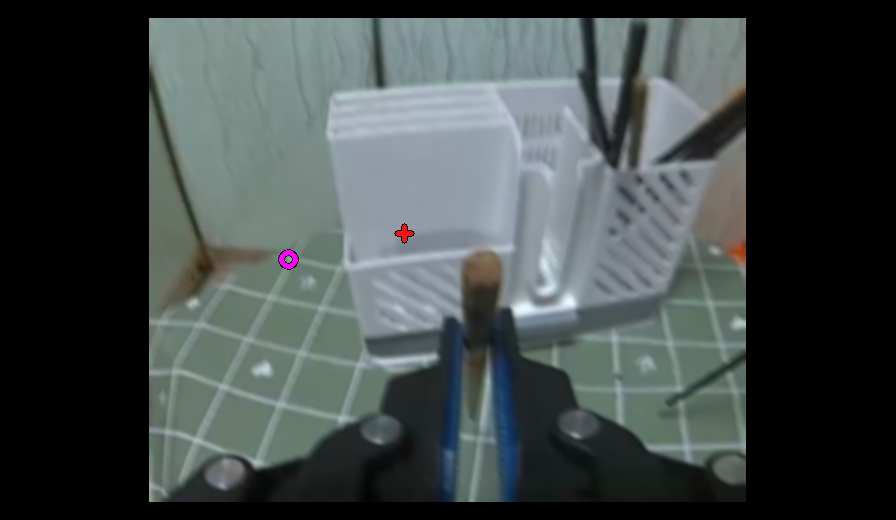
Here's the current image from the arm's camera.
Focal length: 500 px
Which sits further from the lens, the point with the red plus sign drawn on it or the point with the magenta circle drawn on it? the point with the magenta circle drawn on it
